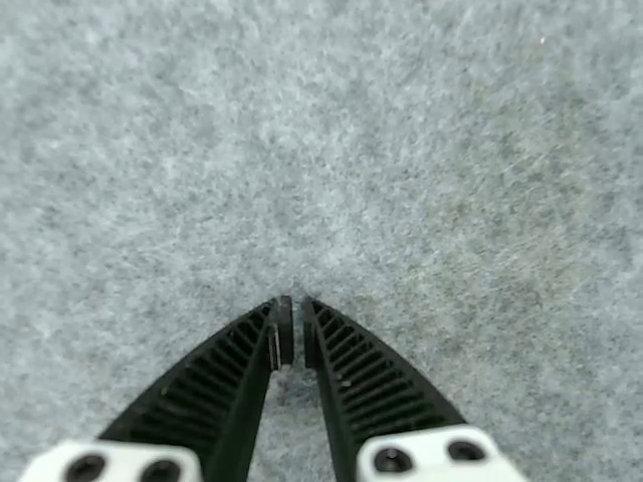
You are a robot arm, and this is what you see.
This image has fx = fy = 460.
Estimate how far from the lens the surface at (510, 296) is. The camera is separated from the surface at (510, 296) by 130 mm.
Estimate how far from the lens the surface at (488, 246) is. The camera is separated from the surface at (488, 246) by 126 mm.
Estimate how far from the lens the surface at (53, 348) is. The camera is separated from the surface at (53, 348) by 120 mm.
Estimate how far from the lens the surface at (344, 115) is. The camera is separated from the surface at (344, 115) by 114 mm.
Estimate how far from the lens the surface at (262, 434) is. The camera is separated from the surface at (262, 434) by 132 mm.
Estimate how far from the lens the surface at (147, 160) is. The camera is separated from the surface at (147, 160) by 111 mm.
